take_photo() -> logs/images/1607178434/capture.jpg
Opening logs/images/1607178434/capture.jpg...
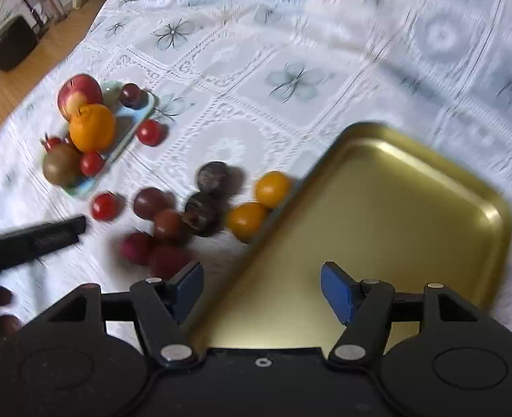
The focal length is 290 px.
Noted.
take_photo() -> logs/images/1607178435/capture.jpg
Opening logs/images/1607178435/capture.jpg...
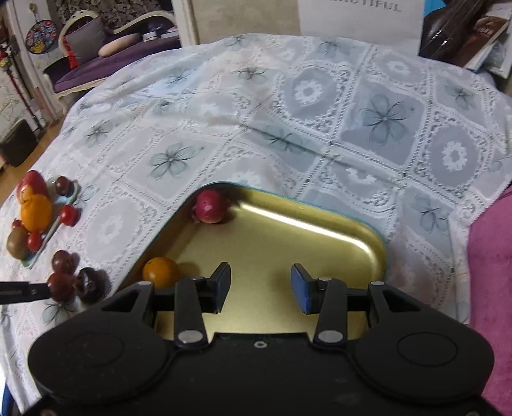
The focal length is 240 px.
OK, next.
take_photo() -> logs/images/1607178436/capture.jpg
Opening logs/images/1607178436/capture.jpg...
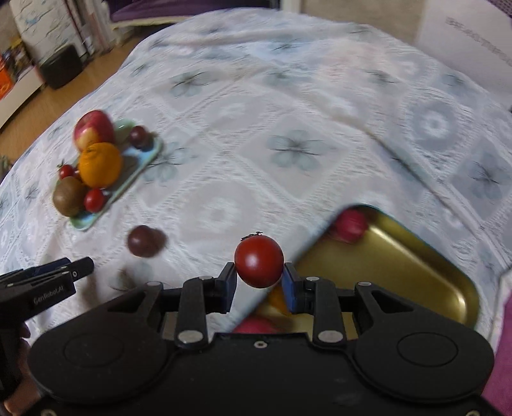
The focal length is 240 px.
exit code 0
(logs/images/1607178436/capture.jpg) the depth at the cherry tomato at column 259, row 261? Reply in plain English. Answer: The camera sees the cherry tomato at column 259, row 261 at a depth of 131 mm.
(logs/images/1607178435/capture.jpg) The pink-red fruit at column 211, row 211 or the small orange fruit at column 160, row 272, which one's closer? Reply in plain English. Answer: Between the small orange fruit at column 160, row 272 and the pink-red fruit at column 211, row 211, the lens is nearest to the small orange fruit.
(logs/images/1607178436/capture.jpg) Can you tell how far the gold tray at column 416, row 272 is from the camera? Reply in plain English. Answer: By my estimate, the gold tray at column 416, row 272 is 226 mm from the camera.
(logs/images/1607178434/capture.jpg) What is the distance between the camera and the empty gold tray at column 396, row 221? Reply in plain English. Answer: Measured from the camera, the empty gold tray at column 396, row 221 is 269 mm away.
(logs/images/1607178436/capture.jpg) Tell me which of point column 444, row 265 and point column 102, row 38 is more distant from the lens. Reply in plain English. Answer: Checking point column 444, row 265 against point column 102, row 38, the farther from the camera turns out to be point column 102, row 38.
